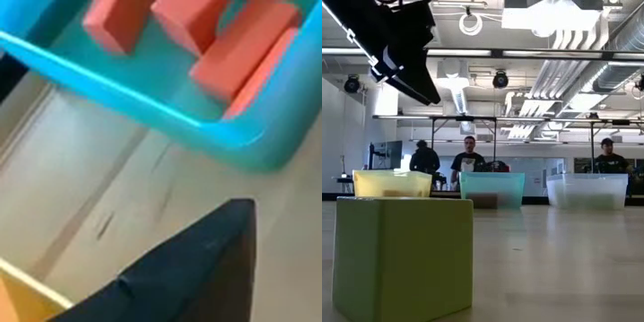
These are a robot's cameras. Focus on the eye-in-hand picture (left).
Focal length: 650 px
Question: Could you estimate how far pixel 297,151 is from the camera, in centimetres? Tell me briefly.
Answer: Close to 30.5 centimeters.

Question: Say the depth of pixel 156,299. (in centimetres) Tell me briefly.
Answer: Depth: 7.3 centimeters.

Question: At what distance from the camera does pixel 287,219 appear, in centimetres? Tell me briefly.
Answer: Somewhere near 29.2 centimeters.

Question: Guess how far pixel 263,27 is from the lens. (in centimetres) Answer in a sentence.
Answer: I'd say 32.4 centimeters.

